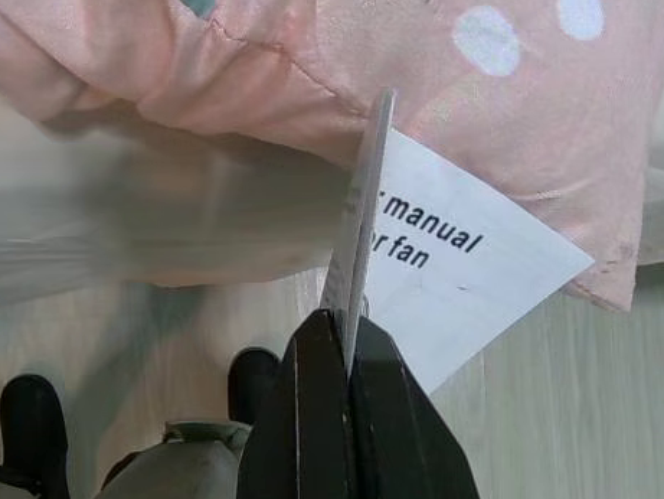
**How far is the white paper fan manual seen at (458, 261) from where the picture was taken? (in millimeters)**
approx. 146 mm

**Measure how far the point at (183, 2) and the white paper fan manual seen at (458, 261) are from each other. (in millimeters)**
approx. 89 mm

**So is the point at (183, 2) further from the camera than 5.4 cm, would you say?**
yep

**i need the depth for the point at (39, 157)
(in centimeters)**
approx. 23.1 cm

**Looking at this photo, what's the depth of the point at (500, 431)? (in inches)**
approx. 28.1 in

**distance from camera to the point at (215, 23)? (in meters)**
approx. 0.129 m

